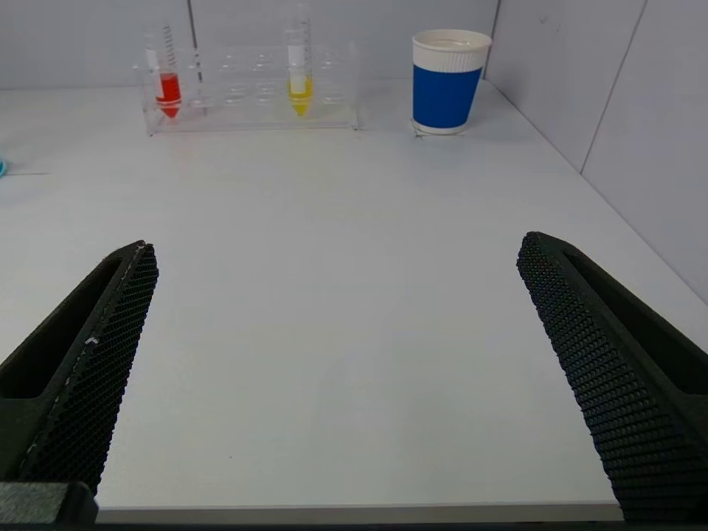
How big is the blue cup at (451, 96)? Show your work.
Real size: about 11.0 cm
Edges: (451, 134), (452, 30)
Apparent size = sqrt((452 - 451)^2 + (134 - 30)^2) = 104 px
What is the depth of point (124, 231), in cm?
38.4
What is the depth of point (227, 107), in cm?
54.2
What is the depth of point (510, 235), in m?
0.366
